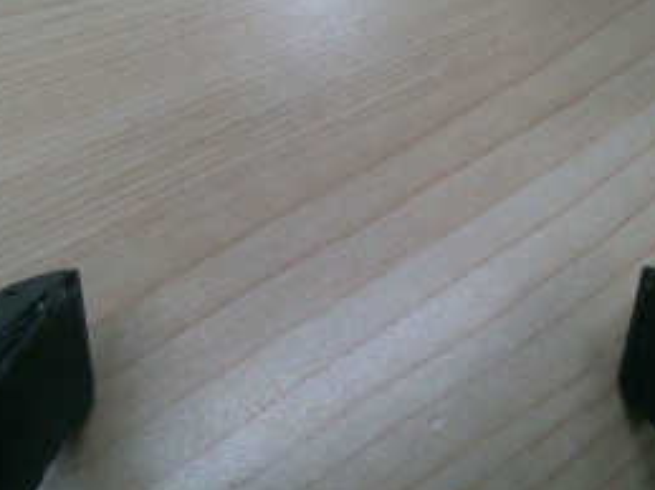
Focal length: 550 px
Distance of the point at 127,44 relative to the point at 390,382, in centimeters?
approximately 10.4 centimeters
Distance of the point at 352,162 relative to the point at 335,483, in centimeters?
approximately 6.7 centimeters
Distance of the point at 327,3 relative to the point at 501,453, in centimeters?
approximately 11.5 centimeters
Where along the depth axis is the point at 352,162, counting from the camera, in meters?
approximately 0.124 meters
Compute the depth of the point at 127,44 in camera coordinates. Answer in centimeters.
approximately 13.6 centimeters
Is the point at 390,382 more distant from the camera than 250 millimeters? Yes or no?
no
